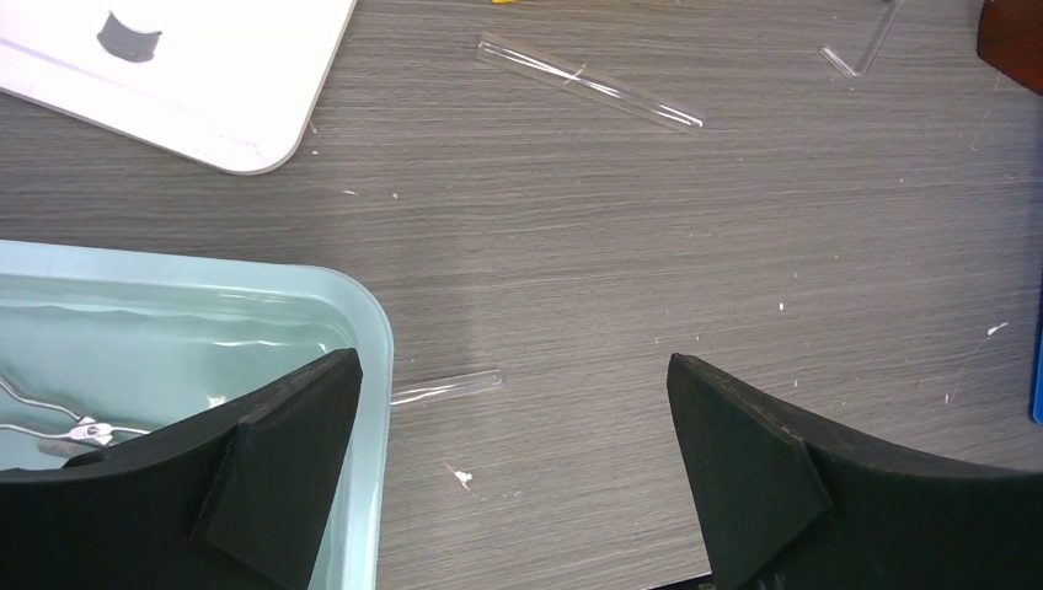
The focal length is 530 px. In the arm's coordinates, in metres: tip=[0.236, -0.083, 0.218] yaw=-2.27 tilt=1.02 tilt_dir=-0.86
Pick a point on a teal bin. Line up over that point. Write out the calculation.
Teal bin: at (146, 334)
Where the gripper would land: (433, 361)
Gap right in the picture ~ -0.163 m
Gap up in the picture ~ 0.015 m
Picture right, in the arm's axes = (cos(yaw), sin(yaw)) = (cos(-2.27), sin(-2.27)) = (-0.644, -0.765)
Picture up, in the arm's axes = (-sin(yaw), cos(yaw)) = (0.765, -0.644)
Move = gap right * picture right + gap up * picture up = -0.163 * (-0.644, -0.765) + 0.015 * (0.765, -0.644) = (0.116, 0.115) m
Goal = tip + move = (0.236, -0.083) + (0.116, 0.115) = (0.352, 0.032) m
Distance to move = sqrt(0.116**2 + 0.115**2) = 0.163 m
Lined up before the move (within 0.02 m)? 0.163 >= 0.02, so no
